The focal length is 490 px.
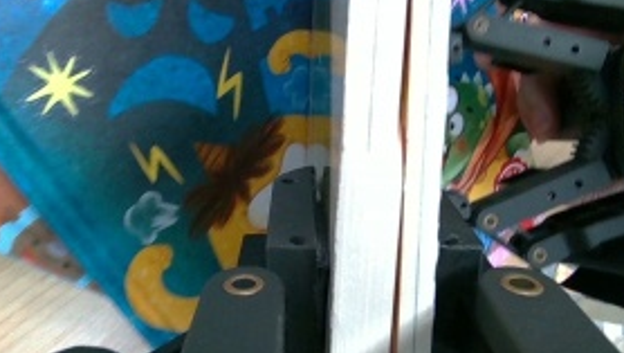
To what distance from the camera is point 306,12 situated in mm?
182

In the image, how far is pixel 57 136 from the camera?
138mm

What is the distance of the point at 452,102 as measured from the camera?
0.234 meters

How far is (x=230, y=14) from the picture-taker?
165 mm

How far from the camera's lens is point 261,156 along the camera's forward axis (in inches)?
7.00

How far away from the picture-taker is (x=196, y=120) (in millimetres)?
162

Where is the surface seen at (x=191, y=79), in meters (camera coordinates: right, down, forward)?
(-0.039, -0.031, 0.160)

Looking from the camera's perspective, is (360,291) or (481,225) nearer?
(360,291)

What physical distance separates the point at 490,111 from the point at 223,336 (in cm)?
22.2

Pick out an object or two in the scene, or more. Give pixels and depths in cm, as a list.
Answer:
- white page block (375, 136): 7.3 cm

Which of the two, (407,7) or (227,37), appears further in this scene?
(227,37)

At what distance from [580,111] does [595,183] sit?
0.041 m

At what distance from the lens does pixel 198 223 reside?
0.166 metres

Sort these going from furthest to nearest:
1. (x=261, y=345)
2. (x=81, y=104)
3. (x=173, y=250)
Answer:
1. (x=173, y=250)
2. (x=81, y=104)
3. (x=261, y=345)

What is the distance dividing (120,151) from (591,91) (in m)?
0.169

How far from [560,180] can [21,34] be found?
17.8 cm

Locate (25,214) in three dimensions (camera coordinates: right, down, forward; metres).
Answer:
(-0.086, 0.011, 0.142)

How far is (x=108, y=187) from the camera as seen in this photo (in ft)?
0.485
